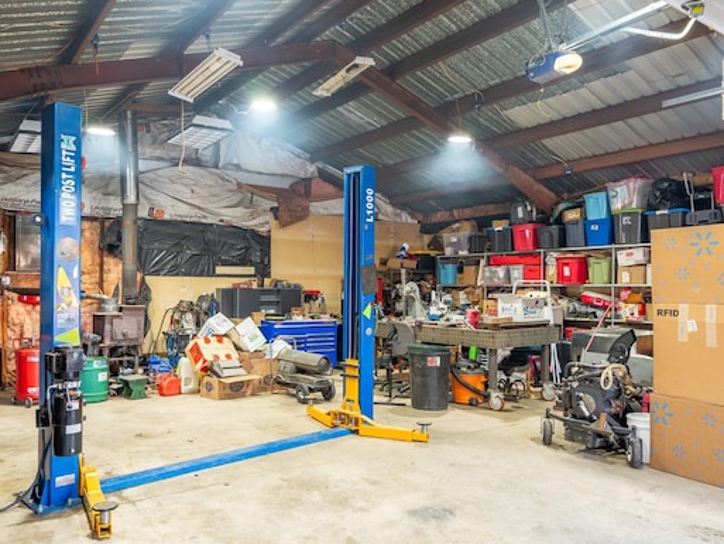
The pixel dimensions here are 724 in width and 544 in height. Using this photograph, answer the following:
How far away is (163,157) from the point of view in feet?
27.2

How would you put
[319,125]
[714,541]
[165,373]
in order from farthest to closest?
[319,125]
[165,373]
[714,541]

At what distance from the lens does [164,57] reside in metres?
5.51

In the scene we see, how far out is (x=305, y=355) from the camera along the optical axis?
6.95 metres

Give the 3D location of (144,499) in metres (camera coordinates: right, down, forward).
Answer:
(-1.34, 1.40, 3.41)

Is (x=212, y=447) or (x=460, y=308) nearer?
(x=212, y=447)

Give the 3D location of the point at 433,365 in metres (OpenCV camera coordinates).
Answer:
(0.74, 0.96, 5.77)

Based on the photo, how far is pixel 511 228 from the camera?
908cm

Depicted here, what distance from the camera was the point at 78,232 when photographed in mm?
3448

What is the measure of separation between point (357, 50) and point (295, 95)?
176 centimetres

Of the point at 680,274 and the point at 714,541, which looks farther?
the point at 680,274

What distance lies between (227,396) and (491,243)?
513 cm

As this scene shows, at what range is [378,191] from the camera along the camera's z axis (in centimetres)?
1071

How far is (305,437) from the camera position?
4643 mm

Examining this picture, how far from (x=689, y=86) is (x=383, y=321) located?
4.32m

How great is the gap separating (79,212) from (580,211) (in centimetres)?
686

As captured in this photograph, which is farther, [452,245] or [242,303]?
[452,245]

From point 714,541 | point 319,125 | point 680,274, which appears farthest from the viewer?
point 319,125

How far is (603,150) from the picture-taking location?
7.62 metres

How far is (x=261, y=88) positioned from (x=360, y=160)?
2.35m

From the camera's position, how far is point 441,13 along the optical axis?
5.69 metres

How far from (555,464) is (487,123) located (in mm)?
5059

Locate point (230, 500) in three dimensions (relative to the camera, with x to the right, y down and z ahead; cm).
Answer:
(-80, 140, 341)
